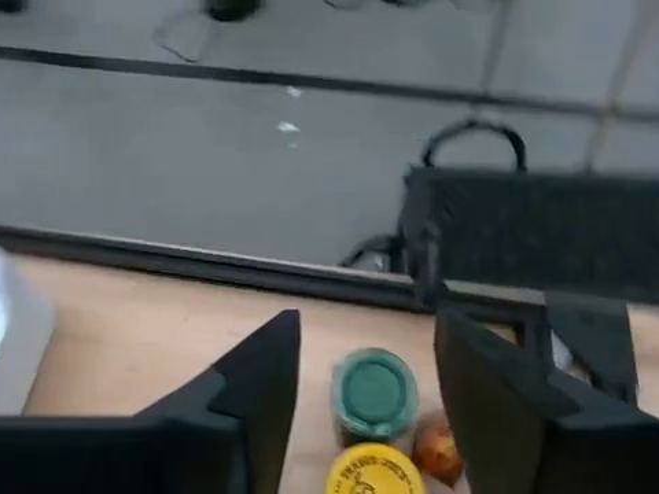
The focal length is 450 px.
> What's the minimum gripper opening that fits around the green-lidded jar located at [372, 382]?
0.043 meters
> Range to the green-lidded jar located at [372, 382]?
0.233 meters
